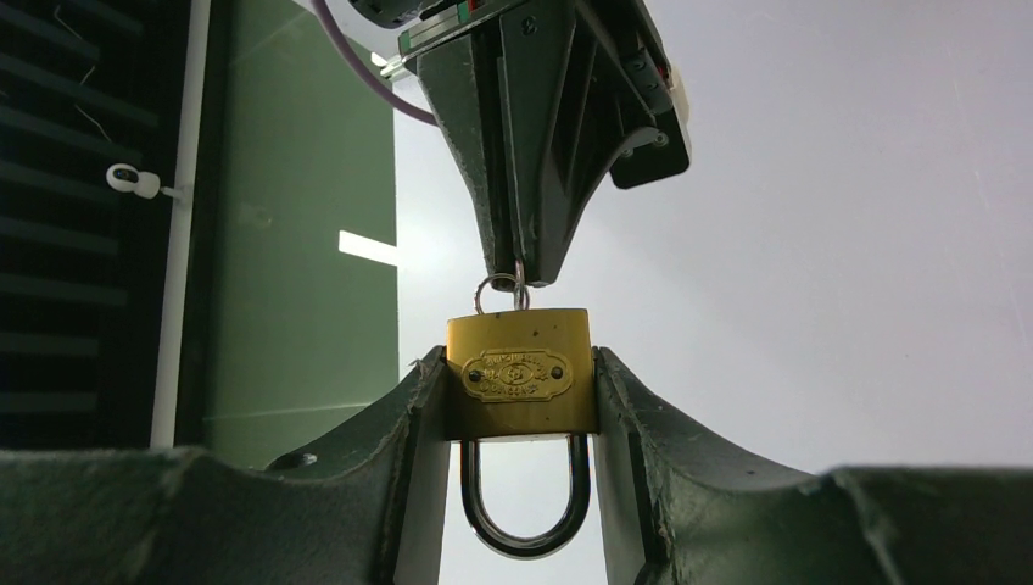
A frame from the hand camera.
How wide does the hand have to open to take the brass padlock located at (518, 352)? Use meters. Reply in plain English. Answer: 0.033 m wide.
